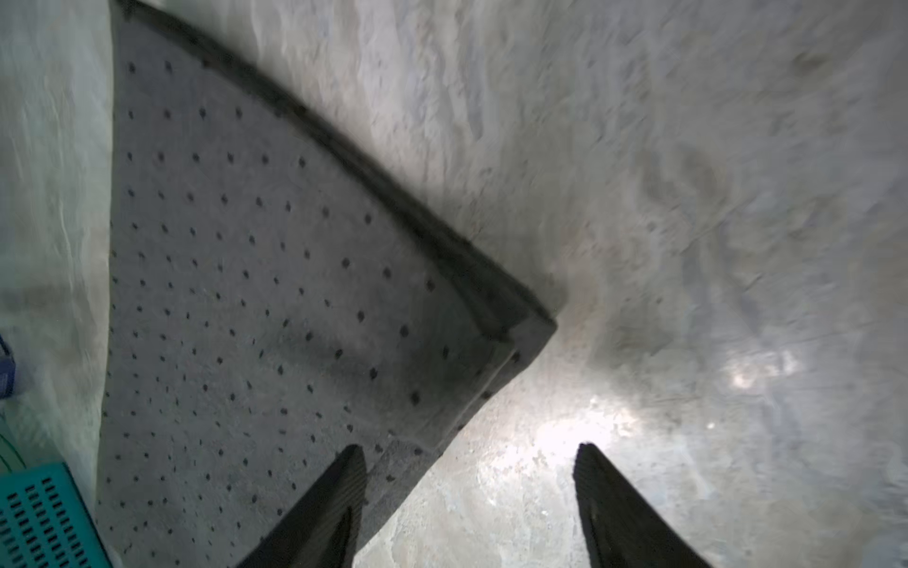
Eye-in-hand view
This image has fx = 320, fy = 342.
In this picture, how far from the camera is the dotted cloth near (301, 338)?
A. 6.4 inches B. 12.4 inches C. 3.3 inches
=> A
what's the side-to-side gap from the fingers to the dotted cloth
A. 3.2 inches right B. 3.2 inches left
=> B
